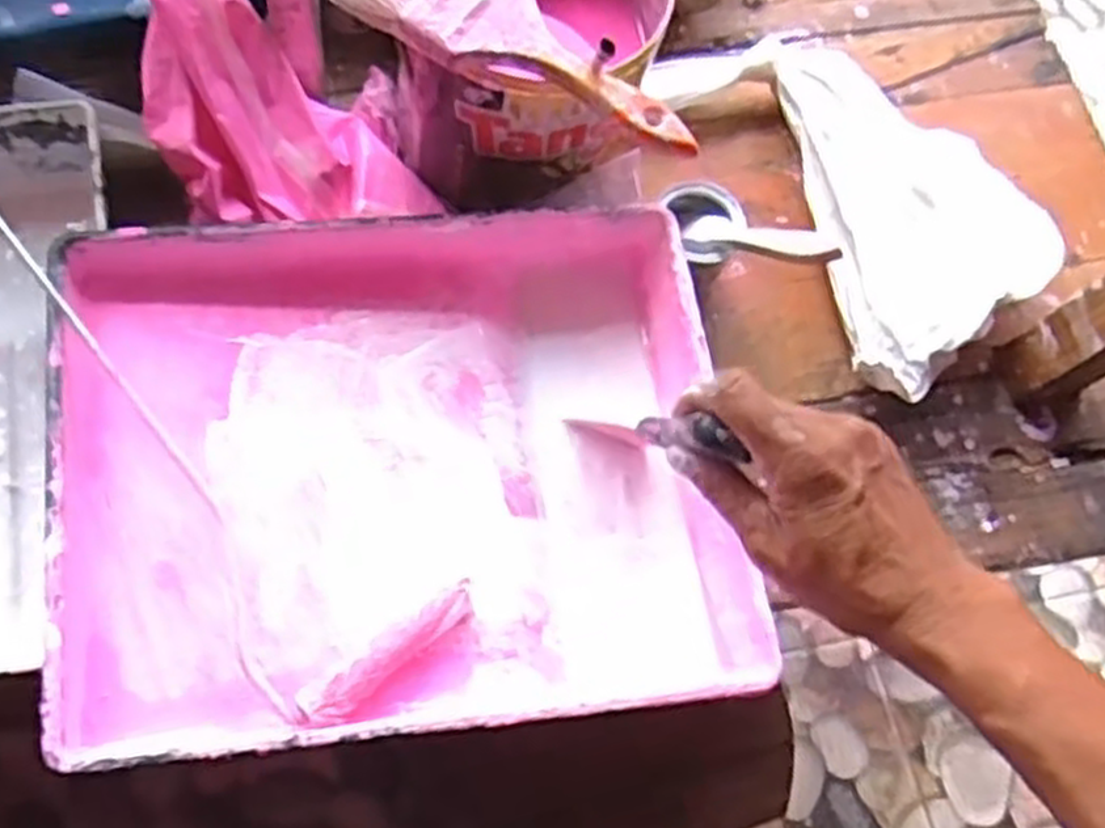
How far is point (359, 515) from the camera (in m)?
0.501
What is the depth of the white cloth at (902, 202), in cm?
63.7
